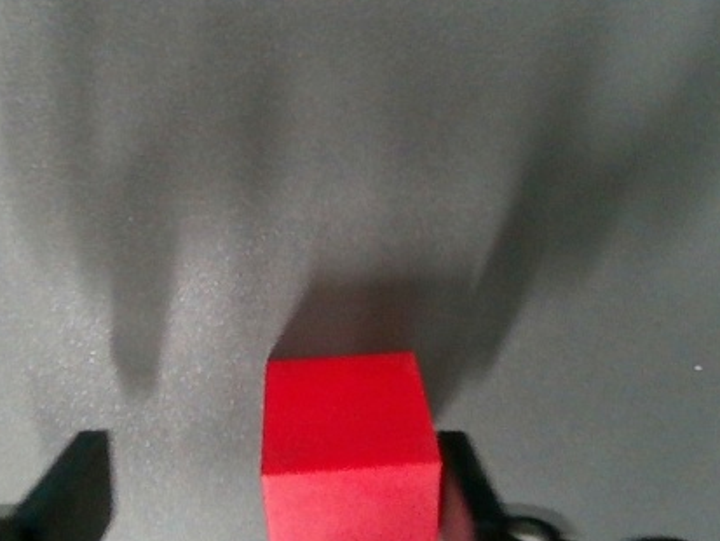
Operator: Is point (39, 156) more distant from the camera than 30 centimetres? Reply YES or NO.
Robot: NO
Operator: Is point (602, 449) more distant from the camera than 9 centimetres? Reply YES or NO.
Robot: YES
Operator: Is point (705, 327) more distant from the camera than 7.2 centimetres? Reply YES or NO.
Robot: YES
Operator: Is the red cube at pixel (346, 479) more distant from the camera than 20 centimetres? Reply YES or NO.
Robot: NO
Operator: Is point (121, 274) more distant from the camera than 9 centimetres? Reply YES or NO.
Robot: YES
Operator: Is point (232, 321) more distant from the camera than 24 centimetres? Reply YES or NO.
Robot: NO
